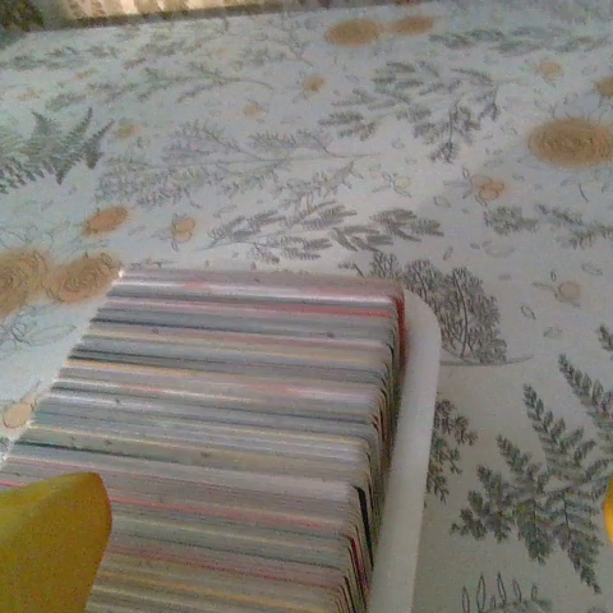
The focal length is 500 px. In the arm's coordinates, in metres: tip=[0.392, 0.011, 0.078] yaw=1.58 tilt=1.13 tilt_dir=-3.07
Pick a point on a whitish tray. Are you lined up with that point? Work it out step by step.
Whitish tray: at (414, 422)
Going straight down, the gripper lands at: (361, 508)
Error right in the image: about 0.012 m
Error up in the image: about 0.023 m
Image right, in the arm's axes = (cos(yaw), sin(yaw)) = (cos(1.58), sin(1.58)) = (-0.009, 1.000)
Image up, in the arm's axes = (-sin(yaw), cos(yaw)) = (-1.000, -0.009)
Move = error right * image right + error up * image up = 0.012 * (-0.009, 1.000) + 0.023 * (-1.000, -0.009) = (-0.023, 0.012) m
New position = tip + move = (0.392, 0.011) + (-0.023, 0.012) = (0.369, 0.023) m
Distance to move = sqrt((-0.023)^2 + 0.012^2) = 0.026 m
Lined up (within 0.02 m)? 0.026 >= 0.02, so no
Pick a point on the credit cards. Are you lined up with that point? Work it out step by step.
Credit cards: at (233, 409)
Going straight down, the gripper lands at: (361, 508)
Error right in the image: about -0.029 m
Error up in the image: about 0.023 m
Image right, in the arm's axes = (cos(yaw), sin(yaw)) = (cos(1.58), sin(1.58)) = (-0.009, 1.000)
Image up, in the arm's axes = (-sin(yaw), cos(yaw)) = (-1.000, -0.009)
Move = error right * image right + error up * image up = -0.029 * (-0.009, 1.000) + 0.023 * (-1.000, -0.009) = (-0.023, -0.029) m
New position = tip + move = (0.392, 0.011) + (-0.023, -0.029) = (0.369, -0.018) m
Distance to move = sqrt((-0.023)^2 + (-0.029)^2) = 0.037 m
Lined up (within 0.02 m)? 0.037 >= 0.02, so no
